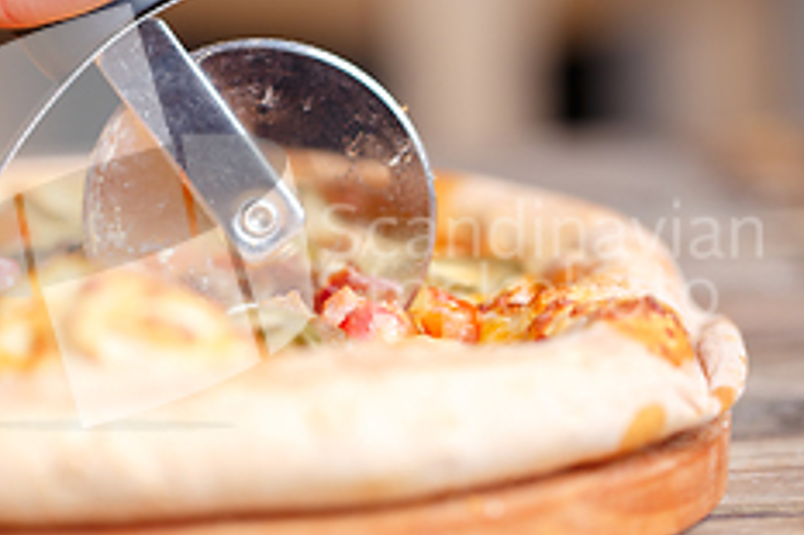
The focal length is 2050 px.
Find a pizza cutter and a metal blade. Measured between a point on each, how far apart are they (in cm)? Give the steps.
Pizza cutter: at (188, 125), depth: about 39.1 cm
Metal blade: at (315, 146), depth: about 41.5 cm
Gap in the image plane: about 2.5 cm
Depth gap = 41.5 - 39.1 = 2.4 cm
Straight-line distance = sqrt(gap in the image plane^2 + depth gap^2) = sqrt(2.5^2 + 2.4^2) = 3.5 cm
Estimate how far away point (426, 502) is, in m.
0.34
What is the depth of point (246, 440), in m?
0.32
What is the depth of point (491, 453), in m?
0.33
